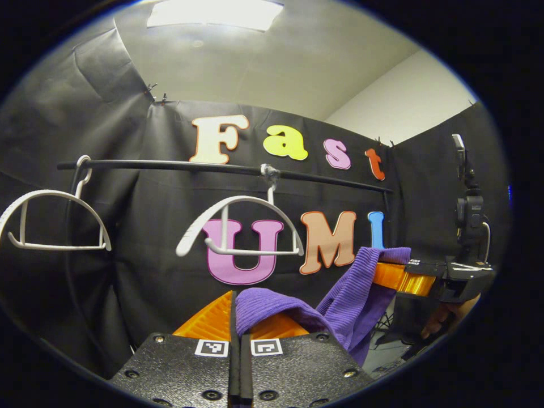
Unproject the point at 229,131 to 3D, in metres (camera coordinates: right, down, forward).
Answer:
(-0.175, -0.361, 0.720)

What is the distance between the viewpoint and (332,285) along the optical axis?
68.7cm

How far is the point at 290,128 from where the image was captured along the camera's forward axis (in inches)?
33.33

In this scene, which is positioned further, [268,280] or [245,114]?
[245,114]

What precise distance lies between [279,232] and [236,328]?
0.60m

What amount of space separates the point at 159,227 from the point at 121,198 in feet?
0.58

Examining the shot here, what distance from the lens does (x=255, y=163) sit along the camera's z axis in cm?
72.6

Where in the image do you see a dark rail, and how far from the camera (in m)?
(217, 168), 0.289 m

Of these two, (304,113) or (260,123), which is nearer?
(260,123)

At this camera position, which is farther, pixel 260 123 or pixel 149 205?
pixel 260 123

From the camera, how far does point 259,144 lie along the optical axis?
0.76 m

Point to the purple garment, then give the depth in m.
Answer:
[353,288], 0.149 m

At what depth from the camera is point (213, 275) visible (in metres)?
0.56

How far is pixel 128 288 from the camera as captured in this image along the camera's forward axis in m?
0.40

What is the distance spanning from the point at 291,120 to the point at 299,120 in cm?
5.7

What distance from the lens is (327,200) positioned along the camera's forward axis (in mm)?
776

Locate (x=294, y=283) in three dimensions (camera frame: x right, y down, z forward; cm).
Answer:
(10.1, 34.5, 64.1)

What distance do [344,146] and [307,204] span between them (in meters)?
0.53

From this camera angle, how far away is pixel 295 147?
0.82m
